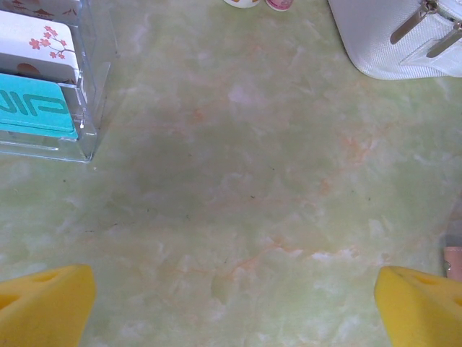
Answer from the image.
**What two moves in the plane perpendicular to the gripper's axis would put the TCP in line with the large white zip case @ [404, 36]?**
13.6 centimetres right / 5.8 centimetres up

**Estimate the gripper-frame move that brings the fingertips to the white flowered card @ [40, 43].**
10.9 centimetres left / 5.9 centimetres up / 10.1 centimetres forward

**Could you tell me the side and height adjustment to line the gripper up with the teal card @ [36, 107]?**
12.5 centimetres left / 2.3 centimetres up

